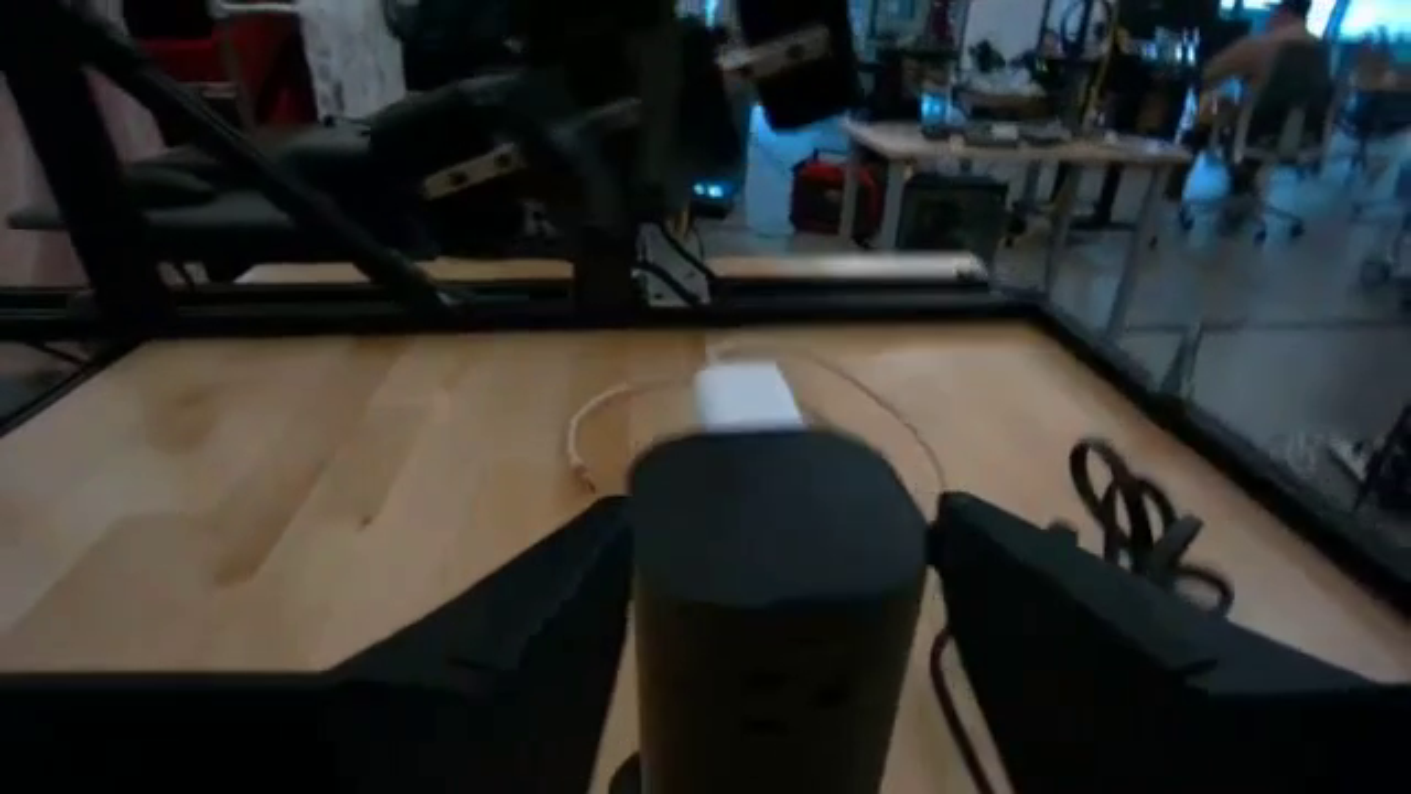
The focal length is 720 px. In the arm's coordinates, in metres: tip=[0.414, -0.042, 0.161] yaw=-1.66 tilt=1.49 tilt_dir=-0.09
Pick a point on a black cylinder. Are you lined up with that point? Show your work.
Black cylinder: pixel (777, 517)
Spot straight below the gripper: (773, 622)
Gap right in the picture ~ 0.002 m
Gap up in the picture ~ 0.020 m
Picture right, in the arm's axes = (cos(yaw), sin(yaw)) = (cos(-1.66), sin(-1.66)) = (-0.089, -0.996)
Picture up, in the arm's axes = (-sin(yaw), cos(yaw)) = (0.996, -0.089)
Move = gap right * picture right + gap up * picture up = 0.002 * (-0.089, -0.996) + 0.020 * (0.996, -0.089) = (0.020, -0.004) m
Target = tip + move = (0.414, -0.042) + (0.020, -0.004) = (0.434, -0.046) m
Distance to move = sqrt(0.020**2 + (-0.004)**2) = 0.02040 m
Lined up (within 0.02 m)? 0.02040 >= 0.02, so no
